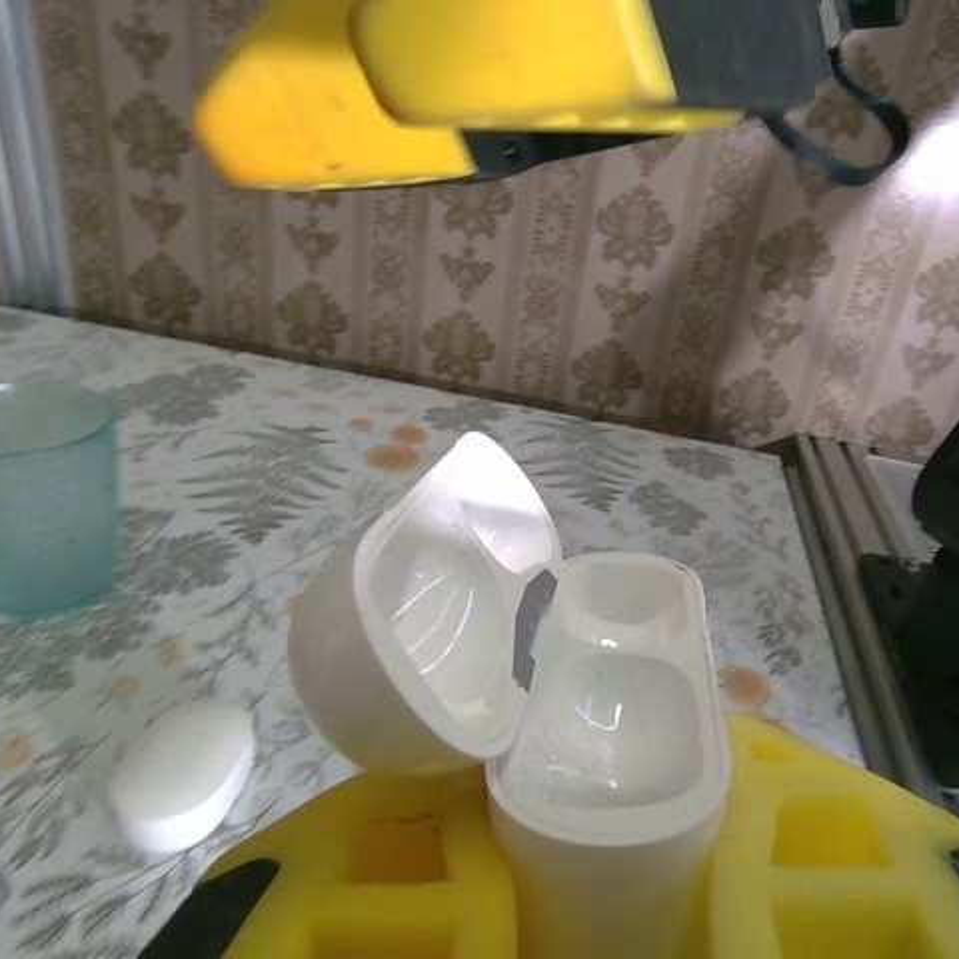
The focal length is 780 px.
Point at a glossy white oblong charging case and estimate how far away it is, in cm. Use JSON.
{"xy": [606, 760], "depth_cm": 6.9}
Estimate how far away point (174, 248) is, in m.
0.708
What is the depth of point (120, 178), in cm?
68.2
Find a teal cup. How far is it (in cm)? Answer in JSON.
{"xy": [34, 568], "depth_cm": 35.7}
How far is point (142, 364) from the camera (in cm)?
63.4
